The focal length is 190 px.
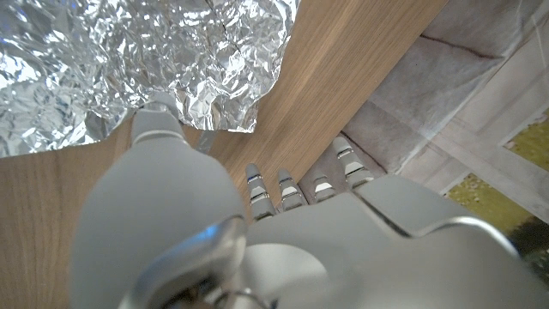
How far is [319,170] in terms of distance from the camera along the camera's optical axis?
1.402ft

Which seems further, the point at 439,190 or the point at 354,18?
the point at 439,190

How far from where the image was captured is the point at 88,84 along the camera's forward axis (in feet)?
0.43

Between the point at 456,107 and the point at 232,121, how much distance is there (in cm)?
31.1

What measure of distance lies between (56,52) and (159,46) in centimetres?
5.8

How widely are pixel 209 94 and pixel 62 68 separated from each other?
0.10 metres

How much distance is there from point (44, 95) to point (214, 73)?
4.42 inches

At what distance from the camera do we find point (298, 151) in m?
0.36

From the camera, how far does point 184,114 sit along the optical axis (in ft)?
0.57

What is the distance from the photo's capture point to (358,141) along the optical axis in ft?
1.21

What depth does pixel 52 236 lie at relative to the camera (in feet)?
0.69

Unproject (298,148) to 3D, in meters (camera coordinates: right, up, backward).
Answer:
(0.050, 0.019, -0.348)

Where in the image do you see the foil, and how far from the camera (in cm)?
(147, 60), 14.7 cm

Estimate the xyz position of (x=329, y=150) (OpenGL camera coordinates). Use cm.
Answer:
(12.8, 1.7, -41.1)

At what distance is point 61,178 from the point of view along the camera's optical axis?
17.3 cm

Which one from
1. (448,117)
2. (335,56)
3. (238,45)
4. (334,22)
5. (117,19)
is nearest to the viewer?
(117,19)

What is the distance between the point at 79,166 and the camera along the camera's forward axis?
0.571ft
